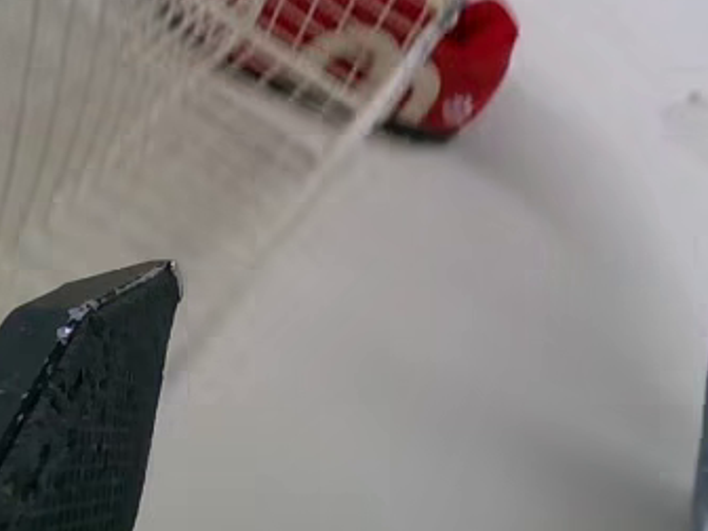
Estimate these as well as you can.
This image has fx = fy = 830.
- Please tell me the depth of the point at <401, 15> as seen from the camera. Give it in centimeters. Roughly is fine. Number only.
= 35
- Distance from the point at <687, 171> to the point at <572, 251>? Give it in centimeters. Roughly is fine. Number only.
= 13
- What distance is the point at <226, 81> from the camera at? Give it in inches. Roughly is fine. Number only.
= 14
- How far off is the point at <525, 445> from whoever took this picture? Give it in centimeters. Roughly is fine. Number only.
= 32
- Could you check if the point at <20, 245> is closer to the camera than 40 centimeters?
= yes
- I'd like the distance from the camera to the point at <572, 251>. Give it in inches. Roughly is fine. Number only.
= 15
